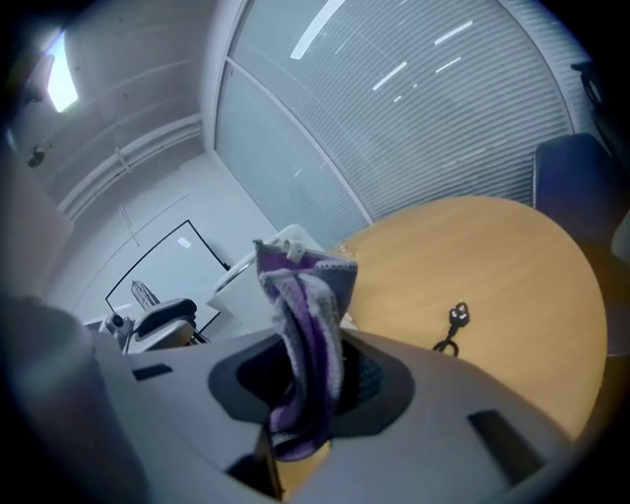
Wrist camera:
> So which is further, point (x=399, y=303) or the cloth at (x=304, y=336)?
point (x=399, y=303)
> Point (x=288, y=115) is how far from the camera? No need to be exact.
approx. 690 millimetres
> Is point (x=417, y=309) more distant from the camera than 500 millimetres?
nope
